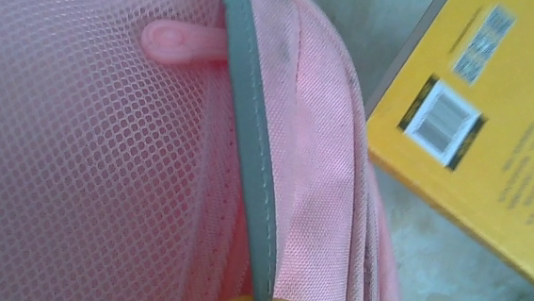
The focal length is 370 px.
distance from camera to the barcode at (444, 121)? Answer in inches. 7.4 in
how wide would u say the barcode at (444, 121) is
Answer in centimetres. 2.9 cm
